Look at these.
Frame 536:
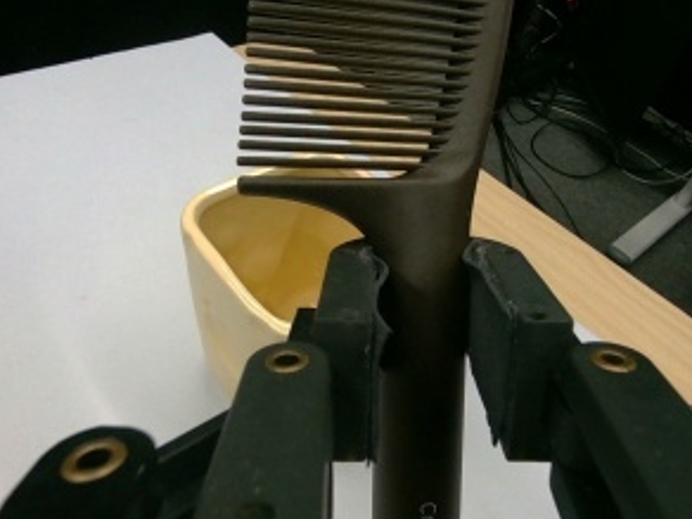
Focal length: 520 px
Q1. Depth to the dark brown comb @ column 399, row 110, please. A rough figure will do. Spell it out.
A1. Ninety-two millimetres.

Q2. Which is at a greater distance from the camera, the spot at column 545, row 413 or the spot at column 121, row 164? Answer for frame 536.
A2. The spot at column 121, row 164.

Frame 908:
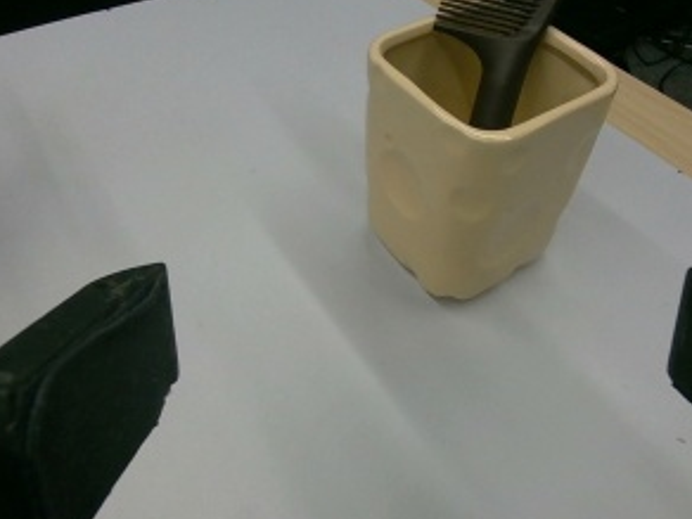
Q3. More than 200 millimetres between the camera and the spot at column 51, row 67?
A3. Yes.

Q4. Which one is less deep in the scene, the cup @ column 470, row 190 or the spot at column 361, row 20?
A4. The cup @ column 470, row 190.

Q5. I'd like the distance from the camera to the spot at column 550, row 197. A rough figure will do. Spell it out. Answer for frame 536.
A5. One thousand four hundred thirty-five millimetres.

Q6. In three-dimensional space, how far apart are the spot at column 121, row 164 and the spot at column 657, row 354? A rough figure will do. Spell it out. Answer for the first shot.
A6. Three hundred ninety-eight millimetres.

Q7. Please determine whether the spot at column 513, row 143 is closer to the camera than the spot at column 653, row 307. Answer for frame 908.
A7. Yes.

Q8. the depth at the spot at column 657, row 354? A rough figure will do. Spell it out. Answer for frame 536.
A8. Three hundred thirty-eight millimetres.

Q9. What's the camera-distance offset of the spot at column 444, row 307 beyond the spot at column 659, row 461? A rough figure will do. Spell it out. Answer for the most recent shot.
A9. Fifty millimetres.

